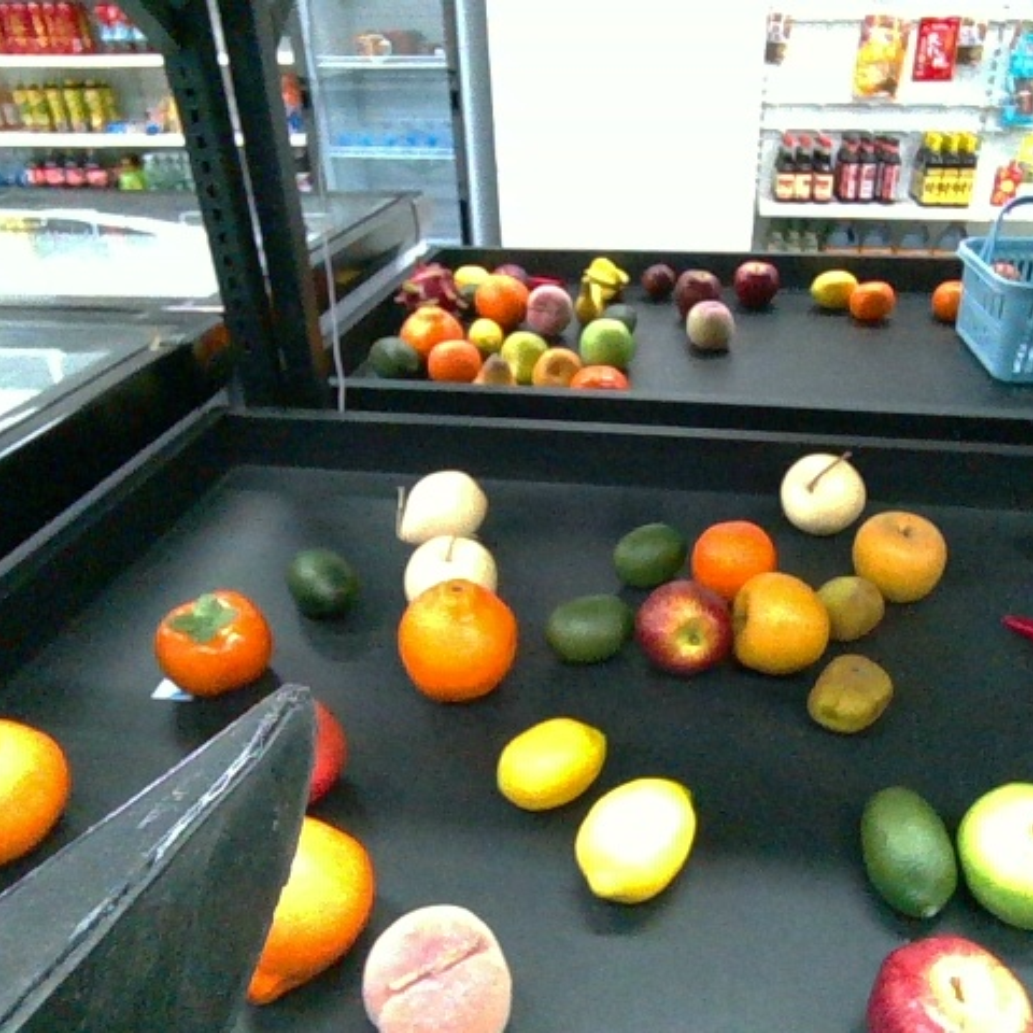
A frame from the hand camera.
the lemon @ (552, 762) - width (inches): 3
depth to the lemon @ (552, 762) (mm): 599
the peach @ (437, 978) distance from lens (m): 0.44
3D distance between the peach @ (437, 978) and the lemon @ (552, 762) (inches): 7
